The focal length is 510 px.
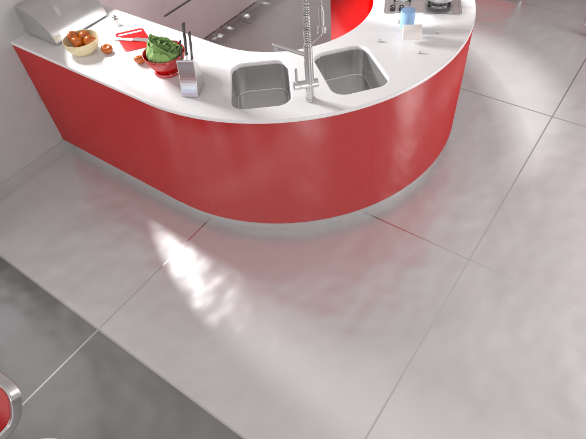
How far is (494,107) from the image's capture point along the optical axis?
378cm

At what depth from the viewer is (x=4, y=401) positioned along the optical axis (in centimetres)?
171

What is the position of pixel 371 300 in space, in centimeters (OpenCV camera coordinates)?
(43, 45, 279)

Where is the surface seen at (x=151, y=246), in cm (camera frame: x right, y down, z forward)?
(-88, 17, 315)

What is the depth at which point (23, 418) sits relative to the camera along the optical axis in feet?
8.19

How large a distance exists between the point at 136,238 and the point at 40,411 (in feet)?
3.65

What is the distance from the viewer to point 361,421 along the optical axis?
7.80 ft

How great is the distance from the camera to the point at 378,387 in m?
2.48

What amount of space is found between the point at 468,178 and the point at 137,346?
89.8 inches

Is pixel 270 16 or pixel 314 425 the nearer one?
pixel 314 425

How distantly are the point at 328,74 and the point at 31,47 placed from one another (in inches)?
71.5

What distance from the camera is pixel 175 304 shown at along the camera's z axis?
2.86 meters

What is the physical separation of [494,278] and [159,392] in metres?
1.89

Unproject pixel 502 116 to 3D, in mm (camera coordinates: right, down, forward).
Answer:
(1529, -755, 3709)

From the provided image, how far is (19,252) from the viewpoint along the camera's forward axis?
3.18 meters

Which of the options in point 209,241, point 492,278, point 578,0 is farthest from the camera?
point 578,0

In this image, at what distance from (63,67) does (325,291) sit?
1.99 m

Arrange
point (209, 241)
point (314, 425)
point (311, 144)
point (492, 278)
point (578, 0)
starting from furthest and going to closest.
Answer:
point (578, 0), point (209, 241), point (492, 278), point (311, 144), point (314, 425)

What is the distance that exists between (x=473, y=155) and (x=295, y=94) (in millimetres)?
1514

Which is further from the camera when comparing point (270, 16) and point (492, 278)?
point (270, 16)

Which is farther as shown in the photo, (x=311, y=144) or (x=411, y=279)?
(x=411, y=279)

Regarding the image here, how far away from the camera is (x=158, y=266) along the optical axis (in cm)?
304

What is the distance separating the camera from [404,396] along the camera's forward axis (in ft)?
8.00
